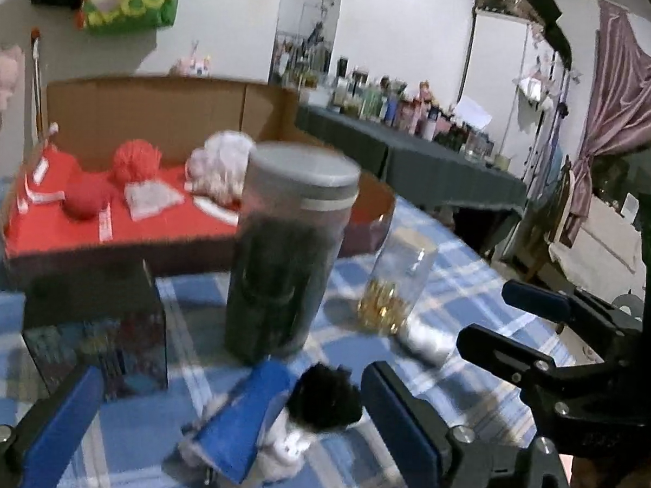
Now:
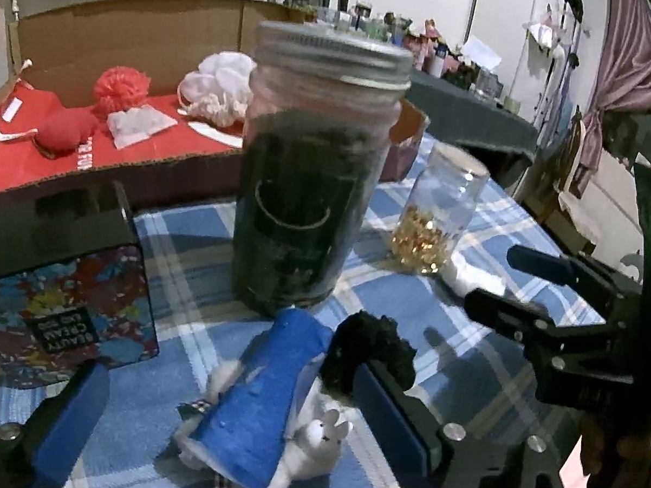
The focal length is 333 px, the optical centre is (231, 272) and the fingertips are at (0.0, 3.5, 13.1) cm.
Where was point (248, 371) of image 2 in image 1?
[233, 399]
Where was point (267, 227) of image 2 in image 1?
[250, 299]
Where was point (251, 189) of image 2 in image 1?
[240, 271]
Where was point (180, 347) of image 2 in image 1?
[183, 384]
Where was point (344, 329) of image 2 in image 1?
[306, 375]
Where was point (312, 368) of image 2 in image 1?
[280, 400]
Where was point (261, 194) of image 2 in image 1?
[246, 276]
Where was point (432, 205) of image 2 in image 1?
[390, 278]
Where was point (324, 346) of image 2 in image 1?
[290, 385]
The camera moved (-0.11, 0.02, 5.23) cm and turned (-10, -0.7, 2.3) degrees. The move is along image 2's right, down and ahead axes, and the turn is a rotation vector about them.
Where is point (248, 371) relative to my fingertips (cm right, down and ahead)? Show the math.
Same point in image 1: (233, 399)
Lens distortion: too large to triangulate
Estimated depth ≈ 11.1 cm
Right of the camera = (x - centre x) · depth / focal length = (248 - 231) · 11.1 / 333 = 0.6 cm
Down from the camera = (y - centre y) · depth / focal length = (371 - 272) · 11.1 / 333 = 3.3 cm
Offset = (right, down, depth) - fingertips = (0.6, 3.3, 11.1) - (0.0, 3.5, 13.1) = (0.6, -0.2, -2.0) cm
Between the fingers? yes
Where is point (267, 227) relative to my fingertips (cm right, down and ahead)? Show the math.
Same point in image 1: (250, 299)
Lens distortion: small
Corrected for the turn = (250, 299) rotated by (10, 0.7, -2.3) degrees = (254, 240)
Shift in x = 254 - 267 = -13 px
Pixels from centre = 254 - 231 = 23 px
Depth = (focal length · move right - pixels from centre · move ahead) / shift = (333 · (-0.11) - 23 · 5.23) / (-13) = (-36.63 - 120.29) / (-13) = -156.92 / (-13) = 12.1 cm
Right of the camera = (x - centre x) · depth / focal length = (267 - 231) · 12.1 / 333 = 1.3 cm
Down from the camera = (y - centre y) · depth / focal length = (227 - 272) · 12.1 / 333 = -1.6 cm
Offset = (right, down, depth) - fingertips = (1.3, -1.6, 12.1) - (0.0, 3.5, 13.1) = (1.3, -5.1, -1.0) cm
Between the fingers? no
